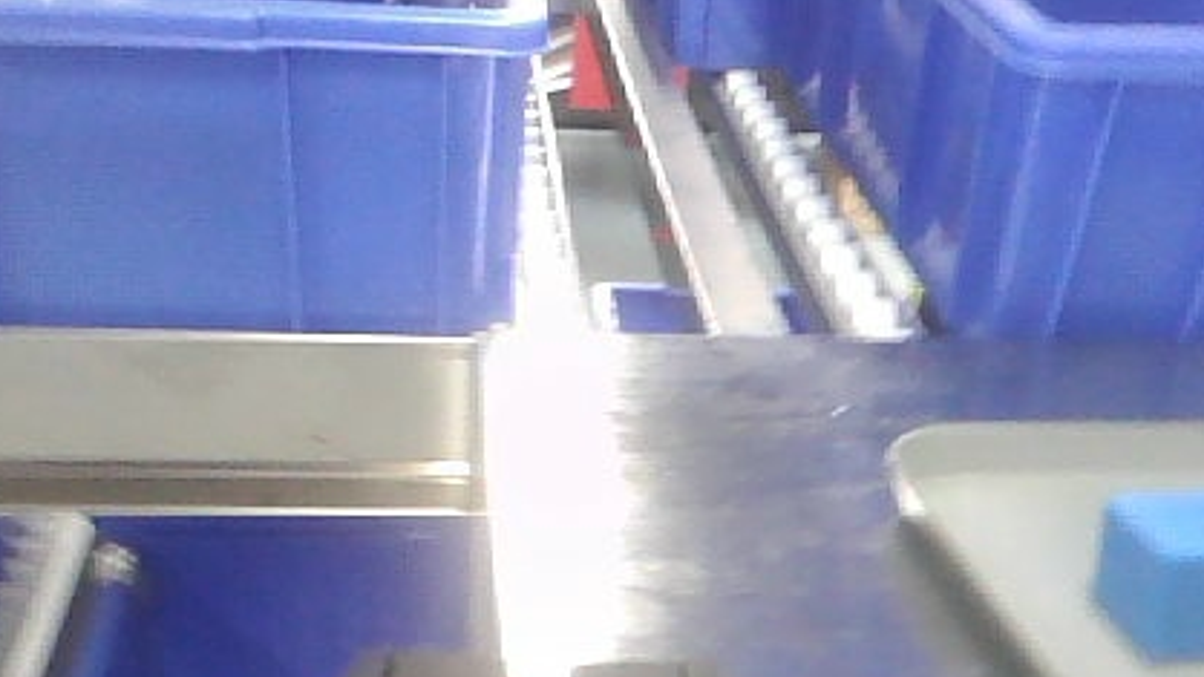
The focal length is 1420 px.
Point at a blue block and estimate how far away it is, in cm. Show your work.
Position in the image: (1188, 568)
Endpoints: (1192, 491), (1192, 658)
Size in pixels = 658 - 491 = 167 px
True size ≈ 4.7 cm
Depth = focal length * true size / size in pixels = 1420 * 4.7 / 167 = 40.0 cm
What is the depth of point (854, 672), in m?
0.39
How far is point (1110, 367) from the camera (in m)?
0.62
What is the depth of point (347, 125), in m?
0.58
